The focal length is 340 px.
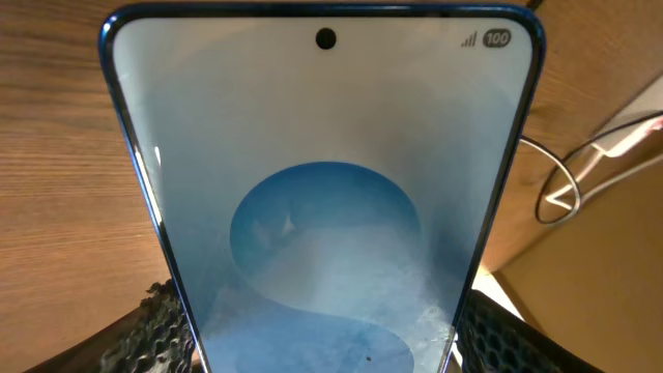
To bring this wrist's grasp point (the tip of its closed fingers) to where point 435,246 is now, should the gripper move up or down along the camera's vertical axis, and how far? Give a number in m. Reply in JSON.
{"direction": "up", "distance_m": 0.019}

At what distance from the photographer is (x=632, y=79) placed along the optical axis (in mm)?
306

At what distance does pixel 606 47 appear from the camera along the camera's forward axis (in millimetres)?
242

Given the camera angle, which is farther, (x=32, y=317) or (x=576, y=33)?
(x=576, y=33)

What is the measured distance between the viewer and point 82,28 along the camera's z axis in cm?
9.7

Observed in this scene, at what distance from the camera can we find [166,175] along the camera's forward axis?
0.074m

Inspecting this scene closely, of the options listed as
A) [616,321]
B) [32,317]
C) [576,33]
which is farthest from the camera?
[616,321]

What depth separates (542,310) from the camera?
0.795m

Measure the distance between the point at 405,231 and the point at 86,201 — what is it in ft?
0.448

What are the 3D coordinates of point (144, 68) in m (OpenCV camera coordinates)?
(-0.036, -0.022, 0.063)

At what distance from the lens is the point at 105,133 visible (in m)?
0.124

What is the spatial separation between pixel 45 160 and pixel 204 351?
91mm

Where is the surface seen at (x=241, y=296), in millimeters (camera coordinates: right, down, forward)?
(-25, 30, 92)

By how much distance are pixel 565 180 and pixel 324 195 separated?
19.51 inches

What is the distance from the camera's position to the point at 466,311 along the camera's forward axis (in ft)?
0.289

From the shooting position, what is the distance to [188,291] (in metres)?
0.090

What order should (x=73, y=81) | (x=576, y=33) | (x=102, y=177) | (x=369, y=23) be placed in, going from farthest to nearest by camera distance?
(x=576, y=33), (x=102, y=177), (x=73, y=81), (x=369, y=23)

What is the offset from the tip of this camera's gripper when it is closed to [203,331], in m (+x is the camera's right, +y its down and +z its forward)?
(-0.036, 0.008, 0.002)

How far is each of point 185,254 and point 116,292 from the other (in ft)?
0.500

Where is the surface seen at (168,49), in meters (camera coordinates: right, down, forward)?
(-0.030, -0.026, 0.062)

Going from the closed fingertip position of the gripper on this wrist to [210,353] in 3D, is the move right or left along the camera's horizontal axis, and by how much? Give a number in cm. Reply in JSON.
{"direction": "left", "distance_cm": 3.5}

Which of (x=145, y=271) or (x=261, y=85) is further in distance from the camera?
(x=145, y=271)

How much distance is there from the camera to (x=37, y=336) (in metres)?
0.195

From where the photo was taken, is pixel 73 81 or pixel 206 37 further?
pixel 73 81

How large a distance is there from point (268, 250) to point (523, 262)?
912 millimetres

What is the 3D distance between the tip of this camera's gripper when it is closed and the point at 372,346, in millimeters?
22
